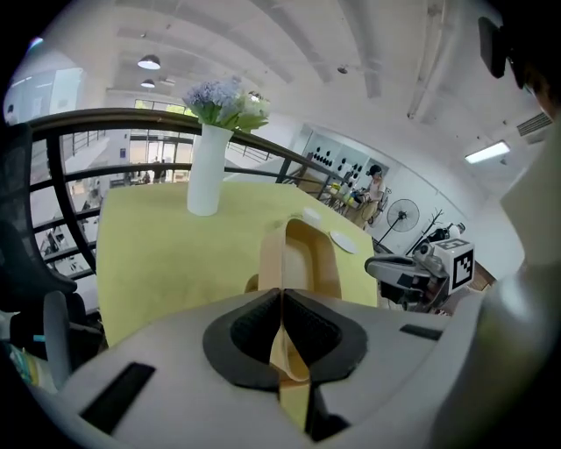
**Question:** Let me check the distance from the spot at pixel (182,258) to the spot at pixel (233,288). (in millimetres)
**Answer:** 118 millimeters

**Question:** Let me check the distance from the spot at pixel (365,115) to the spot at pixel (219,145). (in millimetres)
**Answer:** 4316 millimeters

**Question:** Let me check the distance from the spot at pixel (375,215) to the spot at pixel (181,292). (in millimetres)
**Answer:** 2886 millimeters

